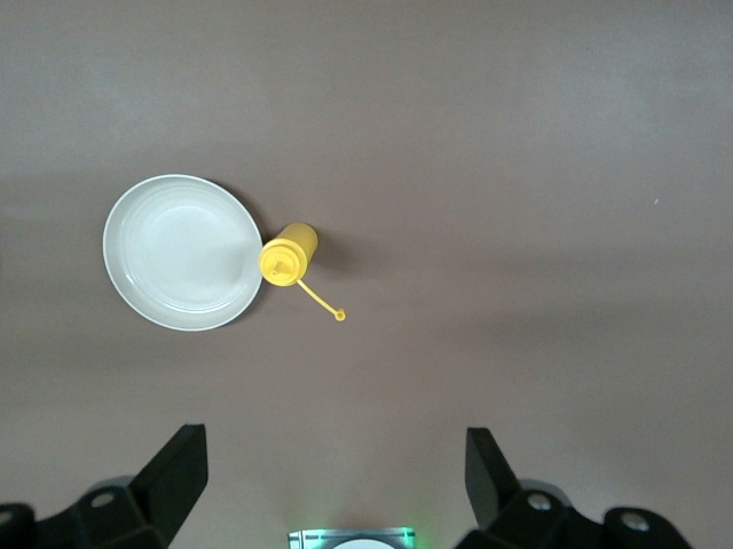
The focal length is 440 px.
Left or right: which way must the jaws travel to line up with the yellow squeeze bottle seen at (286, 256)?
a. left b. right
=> a.
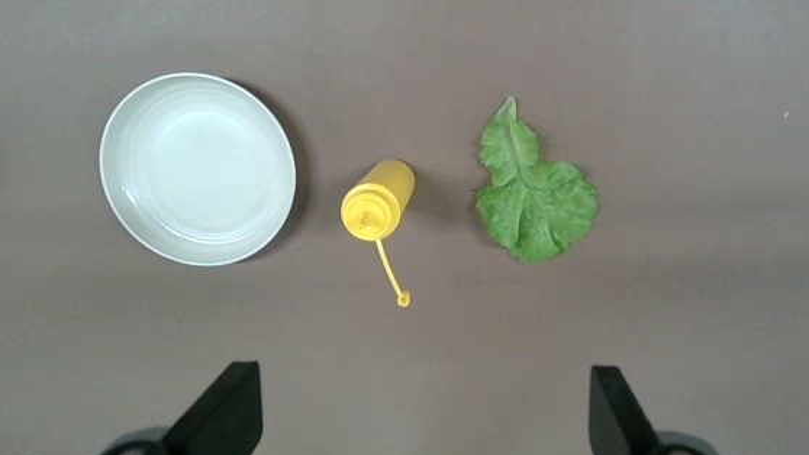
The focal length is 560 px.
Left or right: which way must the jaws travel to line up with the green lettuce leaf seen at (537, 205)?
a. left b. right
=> b.
